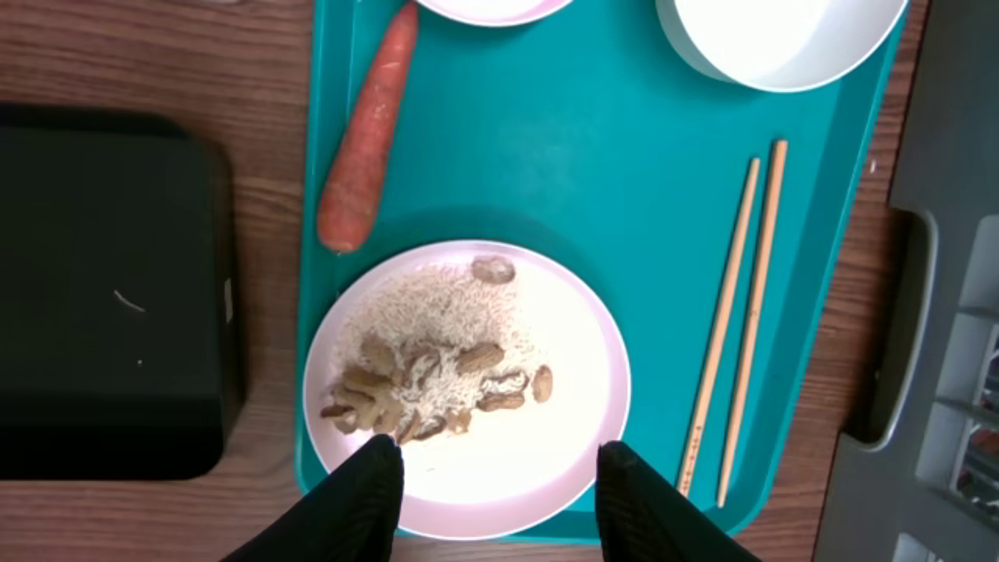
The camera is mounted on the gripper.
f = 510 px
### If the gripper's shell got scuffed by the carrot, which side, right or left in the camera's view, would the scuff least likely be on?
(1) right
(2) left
1

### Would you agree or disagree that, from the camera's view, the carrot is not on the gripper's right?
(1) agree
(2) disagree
1

